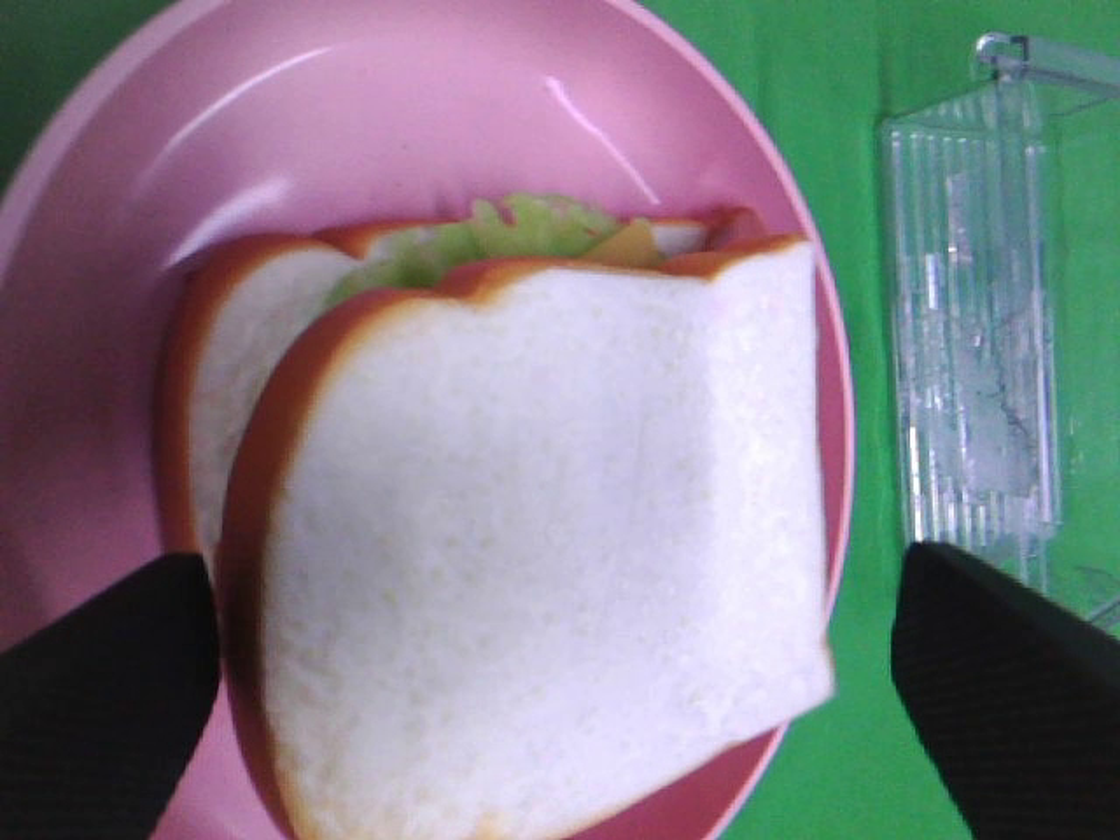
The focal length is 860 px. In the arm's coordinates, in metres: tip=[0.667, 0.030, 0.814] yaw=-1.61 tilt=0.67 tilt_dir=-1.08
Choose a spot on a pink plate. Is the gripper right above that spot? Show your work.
Pink plate: at (247, 114)
Spot straight below the gripper: (486, 577)
Offset right in the picture ≈ -0.022 m
Offset up in the picture ≈ 0.078 m
Picture right, in the arm's axes = (cos(yaw), sin(yaw)) = (cos(-1.61), sin(-1.61)) = (-0.039, -0.999)
Picture up, in the arm's axes = (-sin(yaw), cos(yaw)) = (0.999, -0.039)
Move = offset right × picture right + offset up × picture up = -0.022 × (-0.039, -0.999) + 0.078 × (0.999, -0.039) = (0.079, 0.019) m
Goal = tip + move = (0.667, 0.030) + (0.079, 0.019) = (0.746, 0.049) m
Length of the move = √(0.079² + 0.019²) = 0.081 m
Lined up (within 0.02 m)? 0.081 ≥ 0.02, so no
